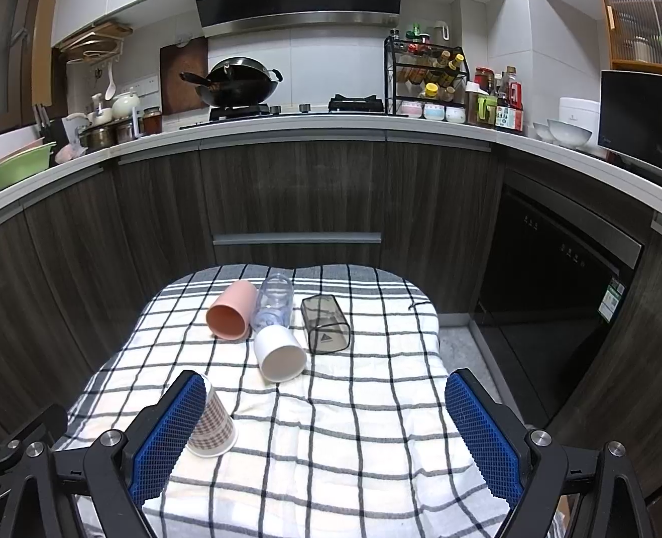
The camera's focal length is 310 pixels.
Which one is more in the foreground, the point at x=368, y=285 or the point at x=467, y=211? the point at x=368, y=285
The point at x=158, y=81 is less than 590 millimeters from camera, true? no
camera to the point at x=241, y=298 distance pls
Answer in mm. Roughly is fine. 517 millimeters
